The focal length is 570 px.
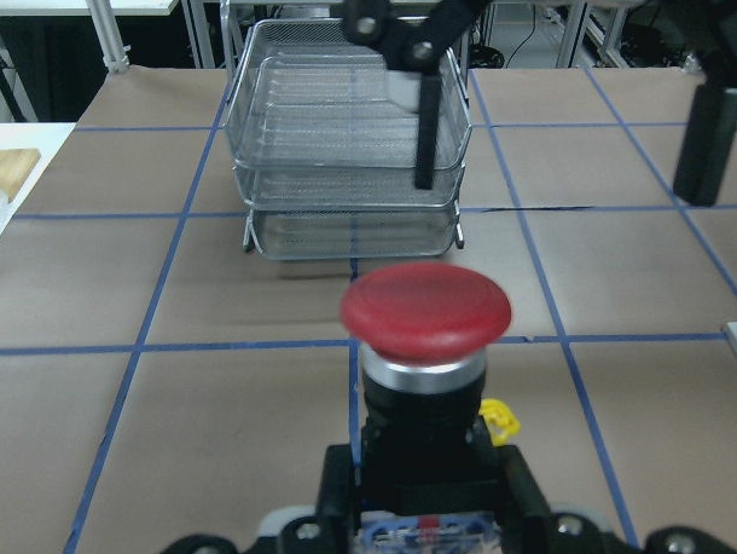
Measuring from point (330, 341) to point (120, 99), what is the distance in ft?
1.945

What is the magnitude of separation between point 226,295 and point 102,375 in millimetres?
148

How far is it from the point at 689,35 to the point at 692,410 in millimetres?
468

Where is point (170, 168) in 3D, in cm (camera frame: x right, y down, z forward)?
(-27.4, -15.0, 79.4)

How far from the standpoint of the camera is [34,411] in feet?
1.766

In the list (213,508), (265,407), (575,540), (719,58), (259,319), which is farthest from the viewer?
(259,319)

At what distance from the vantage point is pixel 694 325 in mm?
618

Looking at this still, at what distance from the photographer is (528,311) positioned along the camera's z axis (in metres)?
0.631

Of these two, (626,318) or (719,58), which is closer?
(719,58)

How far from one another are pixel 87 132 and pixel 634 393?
81.2 cm

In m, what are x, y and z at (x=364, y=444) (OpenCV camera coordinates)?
(-0.001, 0.045, 0.154)

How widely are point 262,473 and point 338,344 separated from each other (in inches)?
5.93

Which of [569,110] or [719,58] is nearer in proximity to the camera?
[719,58]

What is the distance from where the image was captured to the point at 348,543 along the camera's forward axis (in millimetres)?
129

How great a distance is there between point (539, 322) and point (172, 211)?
47.2 centimetres

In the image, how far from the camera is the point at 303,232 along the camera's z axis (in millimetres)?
698

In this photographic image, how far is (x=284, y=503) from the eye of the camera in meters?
0.482

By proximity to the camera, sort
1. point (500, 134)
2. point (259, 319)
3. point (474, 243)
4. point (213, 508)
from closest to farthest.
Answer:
1. point (213, 508)
2. point (259, 319)
3. point (474, 243)
4. point (500, 134)

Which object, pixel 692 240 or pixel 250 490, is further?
pixel 692 240

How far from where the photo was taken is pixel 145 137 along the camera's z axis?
842 millimetres

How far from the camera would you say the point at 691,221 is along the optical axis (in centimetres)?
72.8

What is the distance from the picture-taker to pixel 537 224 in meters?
0.721

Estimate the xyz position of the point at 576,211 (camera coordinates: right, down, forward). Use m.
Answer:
(0.275, -0.087, 0.740)
